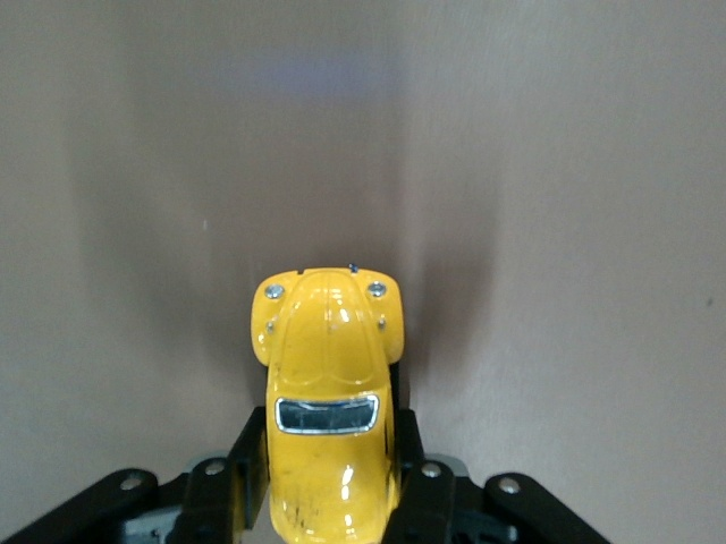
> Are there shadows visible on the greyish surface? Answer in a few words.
Yes, there are shadows.
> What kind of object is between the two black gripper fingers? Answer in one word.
Car
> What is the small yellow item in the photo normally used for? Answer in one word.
Play
> Work out how far the yellow beetle car at pixel (329, 397) is from the camera's viewpoint.
roughly 127 millimeters
> What's the length of the vector from the surface at (23, 452) to the yellow beetle car at pixel (329, 397)?
roughly 137 millimeters
> what is distance of the surface at (596, 263) to the camera
roughly 139 millimeters
